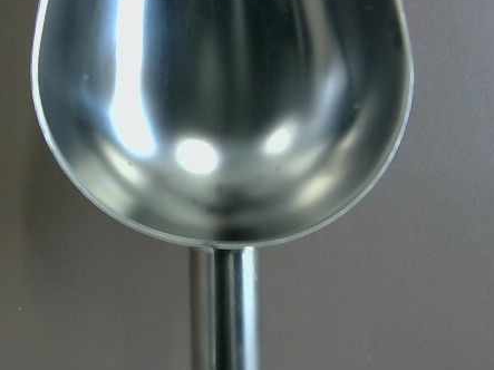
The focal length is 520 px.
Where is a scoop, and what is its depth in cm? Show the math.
Pixel: (223, 61)
Edges: (58, 161), (388, 161)
Size in pixels = 388 - 58 = 330 px
True size ≈ 8.5 cm
Distance = focal length · true size / size in pixels = 520 · 8.5 / 330 = 13.4 cm
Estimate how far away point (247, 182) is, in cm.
13.4
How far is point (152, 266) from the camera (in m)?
0.210
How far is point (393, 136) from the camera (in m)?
0.138
